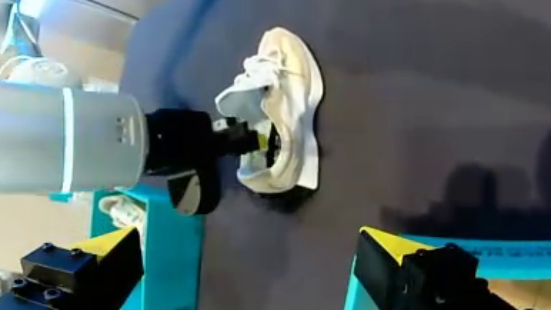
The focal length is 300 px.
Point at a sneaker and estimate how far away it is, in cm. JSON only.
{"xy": [276, 96], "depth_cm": 42.4}
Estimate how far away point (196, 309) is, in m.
0.582
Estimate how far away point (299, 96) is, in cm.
45.1
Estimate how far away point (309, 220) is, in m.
0.452
